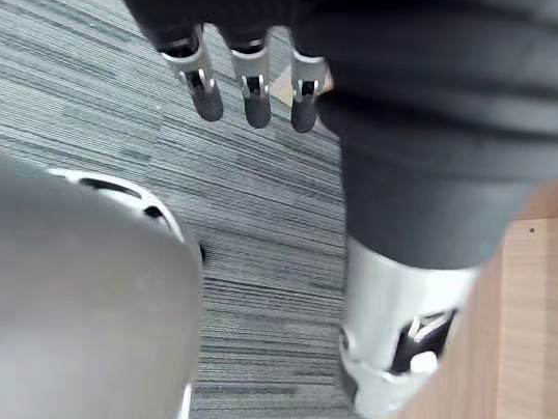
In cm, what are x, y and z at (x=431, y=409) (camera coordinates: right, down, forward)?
(27.4, 35.6, 55.9)

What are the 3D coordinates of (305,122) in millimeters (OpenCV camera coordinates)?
(16, -54, 192)

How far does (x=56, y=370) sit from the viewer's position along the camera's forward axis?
0.231 ft

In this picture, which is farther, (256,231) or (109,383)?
(256,231)

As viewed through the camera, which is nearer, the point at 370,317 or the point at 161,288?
the point at 370,317

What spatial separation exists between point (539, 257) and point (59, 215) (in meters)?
0.600

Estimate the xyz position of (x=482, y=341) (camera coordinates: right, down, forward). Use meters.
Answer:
(0.337, 0.218, 0.513)

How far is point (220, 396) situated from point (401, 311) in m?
0.622

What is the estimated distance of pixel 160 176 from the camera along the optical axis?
582 mm

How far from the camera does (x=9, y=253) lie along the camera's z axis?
0.238ft

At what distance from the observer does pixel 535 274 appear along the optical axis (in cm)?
46.8

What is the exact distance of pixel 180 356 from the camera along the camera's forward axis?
0.109 m

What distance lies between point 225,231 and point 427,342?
55.7 centimetres

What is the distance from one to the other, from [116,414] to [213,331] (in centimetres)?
54.2

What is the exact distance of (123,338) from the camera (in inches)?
3.37

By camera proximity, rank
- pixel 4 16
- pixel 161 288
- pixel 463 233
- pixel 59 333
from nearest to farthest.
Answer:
pixel 463 233 < pixel 59 333 < pixel 161 288 < pixel 4 16

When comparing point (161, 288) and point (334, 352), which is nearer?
point (161, 288)

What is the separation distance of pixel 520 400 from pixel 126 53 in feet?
2.797

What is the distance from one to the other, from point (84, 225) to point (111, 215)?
1.2 cm

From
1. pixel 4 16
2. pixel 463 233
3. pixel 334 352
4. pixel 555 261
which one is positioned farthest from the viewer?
pixel 334 352

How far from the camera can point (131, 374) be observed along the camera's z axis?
0.280ft

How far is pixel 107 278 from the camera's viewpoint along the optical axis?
89mm

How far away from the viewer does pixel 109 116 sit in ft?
1.818
